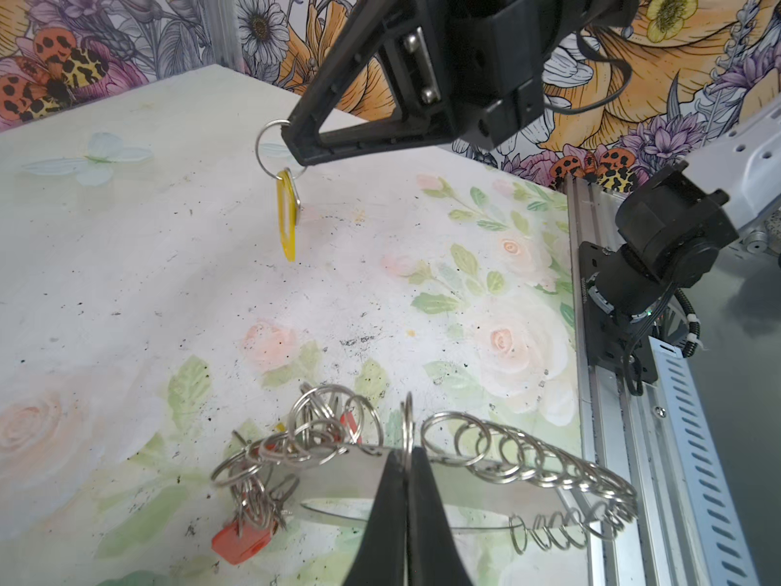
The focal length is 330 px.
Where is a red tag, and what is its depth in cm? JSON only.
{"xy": [236, 548], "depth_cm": 19.6}
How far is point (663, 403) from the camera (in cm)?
33.0
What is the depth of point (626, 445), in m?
0.301
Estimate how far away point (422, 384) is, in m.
0.290
